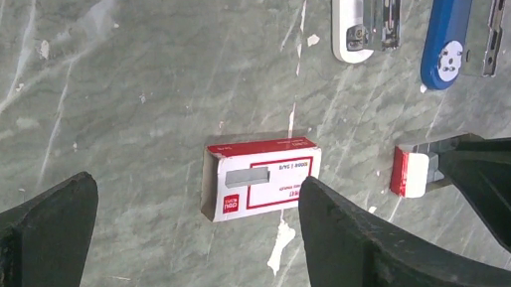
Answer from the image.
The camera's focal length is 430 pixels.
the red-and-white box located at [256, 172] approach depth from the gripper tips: 2 inches
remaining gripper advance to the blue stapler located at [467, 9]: 6 inches
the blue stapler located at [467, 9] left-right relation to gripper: right
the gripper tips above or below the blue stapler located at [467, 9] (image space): below
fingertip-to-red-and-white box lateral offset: right 1 inch
